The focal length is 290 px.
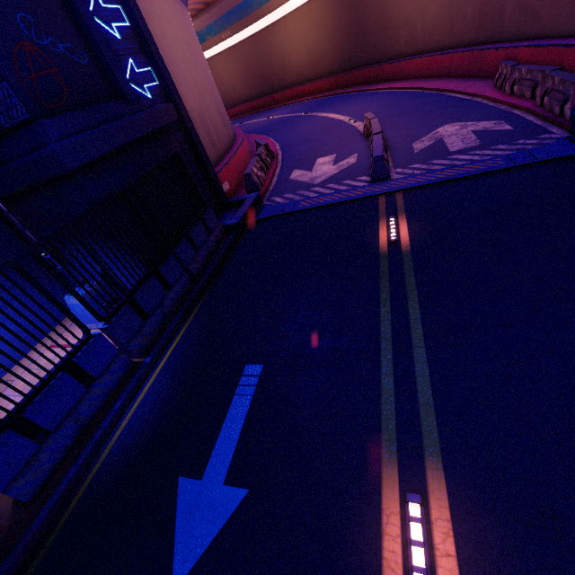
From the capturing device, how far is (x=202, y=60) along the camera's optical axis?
14906 millimetres

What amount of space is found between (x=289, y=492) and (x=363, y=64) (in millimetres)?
33135

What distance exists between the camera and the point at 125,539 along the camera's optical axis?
12.2 feet

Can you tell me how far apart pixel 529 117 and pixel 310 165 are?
803cm

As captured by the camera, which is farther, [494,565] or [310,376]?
[310,376]

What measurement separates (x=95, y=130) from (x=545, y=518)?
9.52 meters

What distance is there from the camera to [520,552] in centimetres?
259

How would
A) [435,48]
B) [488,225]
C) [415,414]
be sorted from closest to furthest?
[415,414] → [488,225] → [435,48]

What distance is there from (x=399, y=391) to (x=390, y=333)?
1.05 m

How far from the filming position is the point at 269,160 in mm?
14945

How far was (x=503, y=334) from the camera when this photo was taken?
4.20 meters

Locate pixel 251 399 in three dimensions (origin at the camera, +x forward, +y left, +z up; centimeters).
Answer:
(471, 60, -183)

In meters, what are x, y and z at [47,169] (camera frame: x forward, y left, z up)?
(5.89, 4.93, 2.42)

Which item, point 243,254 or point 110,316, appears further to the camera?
point 243,254

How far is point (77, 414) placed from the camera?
501cm

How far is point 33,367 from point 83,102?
260 inches

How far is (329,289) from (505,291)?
10.1 feet

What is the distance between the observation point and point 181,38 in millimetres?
12430

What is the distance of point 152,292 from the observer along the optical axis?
666 cm

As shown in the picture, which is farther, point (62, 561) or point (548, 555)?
point (62, 561)

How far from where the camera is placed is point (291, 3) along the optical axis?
29.6 m

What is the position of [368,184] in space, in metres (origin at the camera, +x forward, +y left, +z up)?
(9.52, -2.69, 3.41)

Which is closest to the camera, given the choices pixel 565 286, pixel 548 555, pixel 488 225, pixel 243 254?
pixel 548 555
